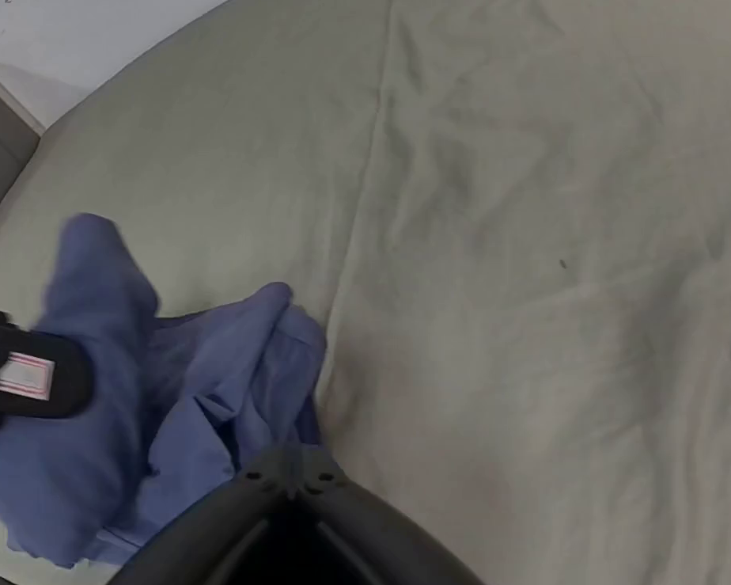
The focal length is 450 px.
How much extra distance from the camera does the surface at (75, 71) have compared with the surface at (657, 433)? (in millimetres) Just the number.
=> 828
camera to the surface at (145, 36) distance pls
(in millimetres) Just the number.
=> 968
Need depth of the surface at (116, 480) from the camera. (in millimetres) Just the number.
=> 170
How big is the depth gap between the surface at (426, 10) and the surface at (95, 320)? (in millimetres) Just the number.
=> 271
